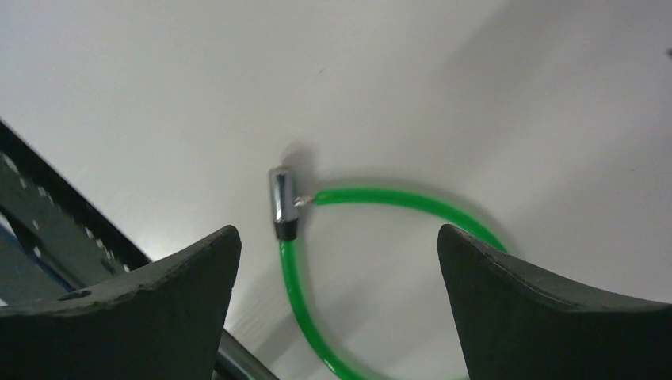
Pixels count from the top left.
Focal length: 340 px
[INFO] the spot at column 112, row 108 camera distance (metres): 0.279
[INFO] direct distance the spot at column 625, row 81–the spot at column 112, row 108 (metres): 0.395
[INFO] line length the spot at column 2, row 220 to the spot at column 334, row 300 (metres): 0.310
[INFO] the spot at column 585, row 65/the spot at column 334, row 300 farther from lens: spot at column 334, row 300
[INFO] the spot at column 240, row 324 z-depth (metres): 0.314
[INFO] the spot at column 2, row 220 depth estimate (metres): 0.307
